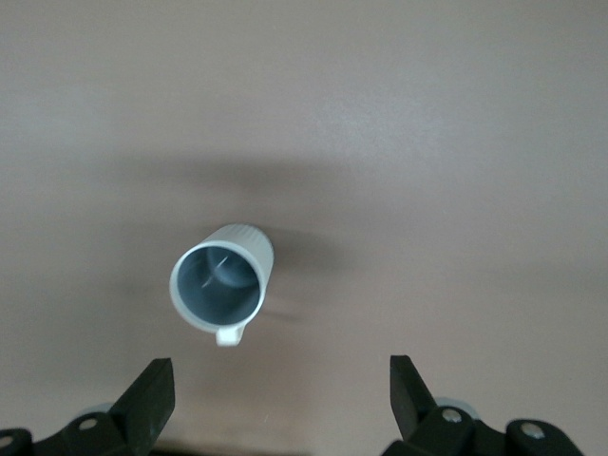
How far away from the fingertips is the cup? Around 26.0 centimeters, I'd say.
